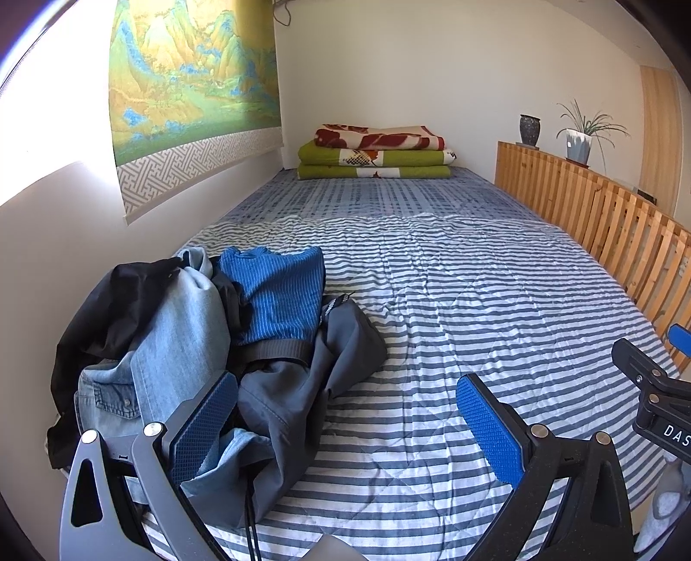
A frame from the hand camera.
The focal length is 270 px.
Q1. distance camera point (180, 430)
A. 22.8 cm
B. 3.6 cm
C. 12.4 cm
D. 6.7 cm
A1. D

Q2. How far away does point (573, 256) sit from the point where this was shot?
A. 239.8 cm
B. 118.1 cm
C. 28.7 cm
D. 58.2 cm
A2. D

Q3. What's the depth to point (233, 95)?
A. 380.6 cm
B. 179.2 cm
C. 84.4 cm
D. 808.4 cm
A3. C

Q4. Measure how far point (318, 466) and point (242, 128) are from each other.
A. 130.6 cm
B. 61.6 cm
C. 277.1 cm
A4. A

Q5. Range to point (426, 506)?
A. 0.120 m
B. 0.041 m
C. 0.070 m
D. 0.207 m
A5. D

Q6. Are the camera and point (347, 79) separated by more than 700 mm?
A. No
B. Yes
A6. B

